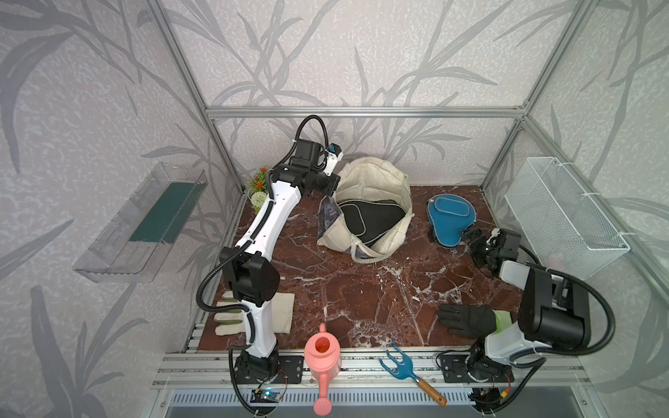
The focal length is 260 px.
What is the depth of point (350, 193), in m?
1.03
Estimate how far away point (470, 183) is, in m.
1.27
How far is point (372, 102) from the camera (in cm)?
95.9
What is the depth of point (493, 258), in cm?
74.2
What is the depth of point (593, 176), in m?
0.72
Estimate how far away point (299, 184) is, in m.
0.59
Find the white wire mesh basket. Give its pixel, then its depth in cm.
(573, 237), 63.7 cm
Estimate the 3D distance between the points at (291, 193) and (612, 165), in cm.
82.8
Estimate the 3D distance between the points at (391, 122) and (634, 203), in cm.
74.1
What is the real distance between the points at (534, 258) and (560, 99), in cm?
52.7
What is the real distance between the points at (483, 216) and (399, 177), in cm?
50.8
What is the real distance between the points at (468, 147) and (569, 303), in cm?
77.8
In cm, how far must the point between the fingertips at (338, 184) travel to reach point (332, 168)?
10.7
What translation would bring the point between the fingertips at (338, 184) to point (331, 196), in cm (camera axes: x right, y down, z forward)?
-1.7, 4.6, -10.1
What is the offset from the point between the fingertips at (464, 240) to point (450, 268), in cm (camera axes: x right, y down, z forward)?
-5.2, 10.5, 0.0
